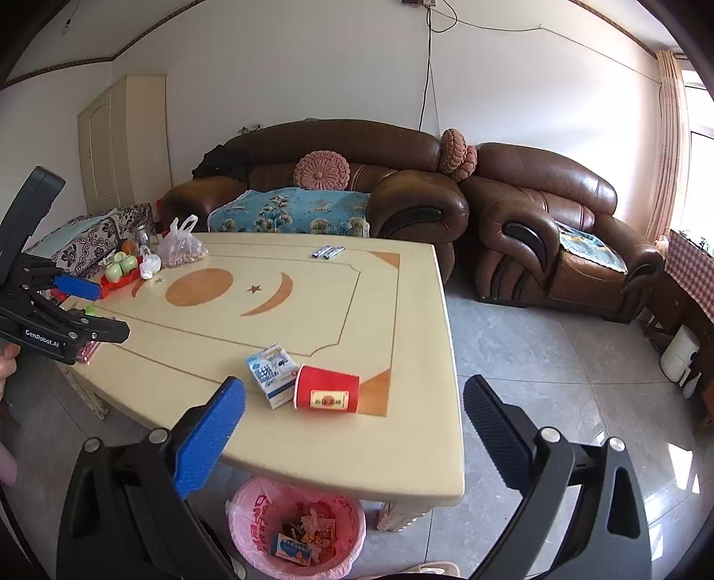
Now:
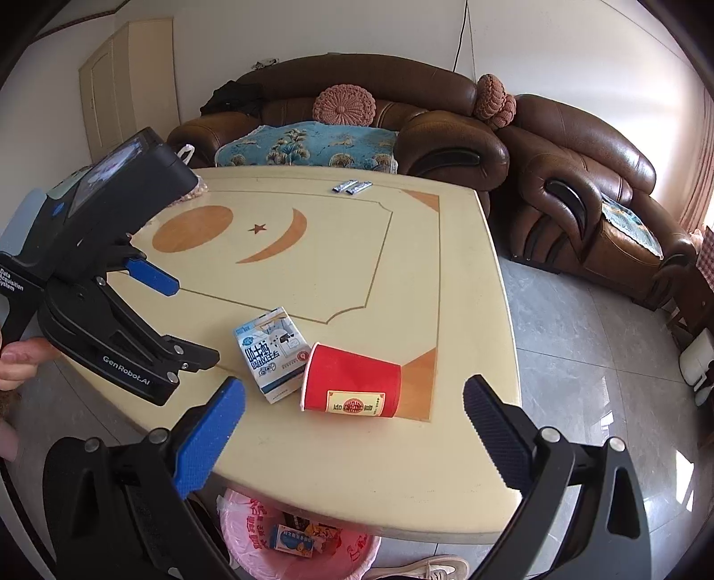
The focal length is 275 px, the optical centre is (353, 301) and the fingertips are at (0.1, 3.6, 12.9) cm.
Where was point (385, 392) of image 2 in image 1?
[349, 391]
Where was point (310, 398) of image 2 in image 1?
[299, 397]
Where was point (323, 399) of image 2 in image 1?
[308, 397]
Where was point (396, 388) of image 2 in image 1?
[357, 390]
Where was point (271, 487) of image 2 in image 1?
[272, 464]
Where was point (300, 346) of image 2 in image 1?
[292, 367]
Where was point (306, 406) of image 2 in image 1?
[297, 402]
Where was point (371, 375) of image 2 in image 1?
[339, 381]
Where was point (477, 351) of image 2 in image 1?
[423, 369]
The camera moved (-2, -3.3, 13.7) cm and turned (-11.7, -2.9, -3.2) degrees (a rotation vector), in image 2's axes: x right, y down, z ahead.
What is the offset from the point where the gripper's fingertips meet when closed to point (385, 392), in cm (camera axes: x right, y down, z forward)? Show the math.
In image 1: (349, 391)
Lens distortion: small
Corrected for the turn = (349, 391) rotated by (11.7, 2.9, 3.2) degrees = (360, 332)
Parallax in y = 332 - 392 = -60 px
Pixels from centre = 332 - 301 = 31 px
Depth = (focal length × move down - pixels from centre × move ahead) / parallax = (275 × (-3.3) - 31 × 13.7) / (-60) = (-907.5 - 424.7) / (-60) = -1332.2 / (-60) = 22.2 cm
Right of the camera ≈ 2.7 cm
Down from the camera ≈ 7.7 cm
From the fingertips = (right, down, depth) - fingertips = (2.7, 7.7, 22.2) - (0.1, 3.6, 12.9) = (2.6, 4.1, 9.3) cm
Between the fingers? no
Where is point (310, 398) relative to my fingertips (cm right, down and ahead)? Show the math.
In image 1: (299, 397)
Lens distortion: small
Corrected for the turn = (299, 397) rotated by (11.7, 2.9, 3.2) degrees = (312, 334)
Parallax in y = 334 - 398 = -64 px
Pixels from centre = 334 - 301 = 33 px
Depth = (focal length × move down - pixels from centre × move ahead) / parallax = (275 × (-3.3) - 33 × 13.7) / (-64) = (-907.5 - 452.1) / (-64) = -1359.6 / (-64) = 21.2 cm
Right of the camera ≈ -3.5 cm
Down from the camera ≈ 7.9 cm
From the fingertips = (right, down, depth) - fingertips = (-3.5, 7.9, 21.2) - (0.1, 3.6, 12.9) = (-3.6, 4.3, 8.3) cm
Between the fingers? no
